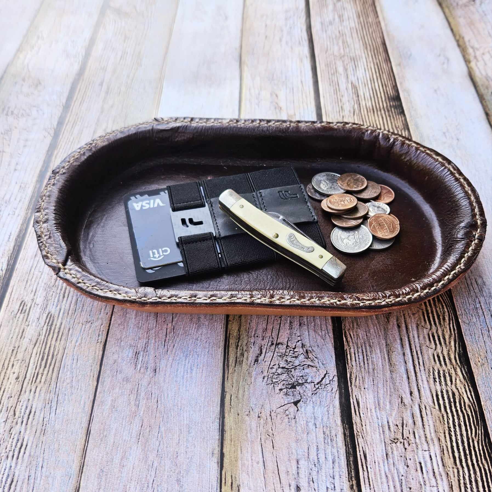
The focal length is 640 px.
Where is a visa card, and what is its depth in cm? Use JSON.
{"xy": [153, 236], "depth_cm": 34.4}
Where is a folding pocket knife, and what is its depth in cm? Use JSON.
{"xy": [282, 237], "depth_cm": 33.1}
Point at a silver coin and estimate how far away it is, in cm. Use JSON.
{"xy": [351, 239], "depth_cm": 35.2}
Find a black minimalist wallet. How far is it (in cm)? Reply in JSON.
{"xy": [206, 227], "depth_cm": 34.7}
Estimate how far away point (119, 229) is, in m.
0.354
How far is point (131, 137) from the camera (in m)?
0.371
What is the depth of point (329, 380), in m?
0.320
